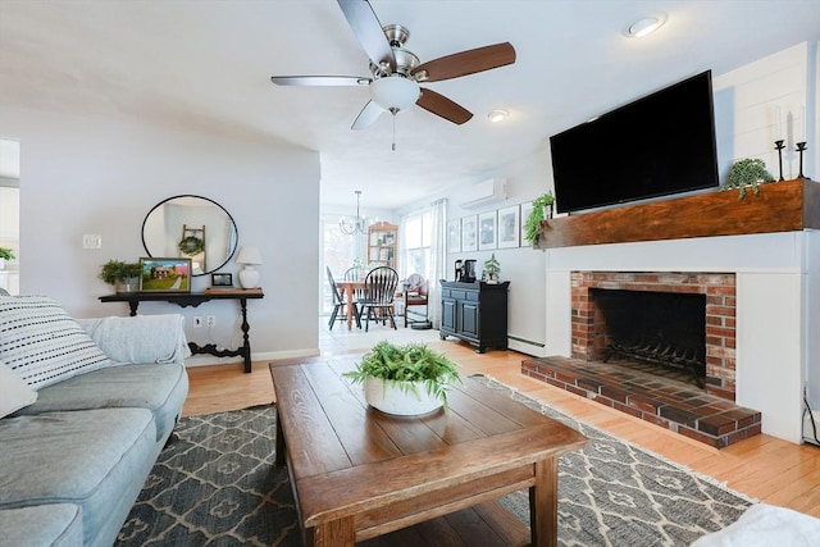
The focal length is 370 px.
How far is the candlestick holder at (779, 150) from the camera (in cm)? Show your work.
Edge pixels: (780, 139), (780, 181)
Real size ≈ 24.3 cm
Apparent size = 181 - 139 = 42 px
Depth = focal length * real size / apparent size = 370 * 24.3 / 42 = 214.1 cm
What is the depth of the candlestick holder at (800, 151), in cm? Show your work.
Edge pixels: (801, 141), (801, 178)
Real size ≈ 20.3 cm
Apparent size = 178 - 141 = 37 px
Depth = focal length * real size / apparent size = 370 * 20.3 / 37 = 203.0 cm
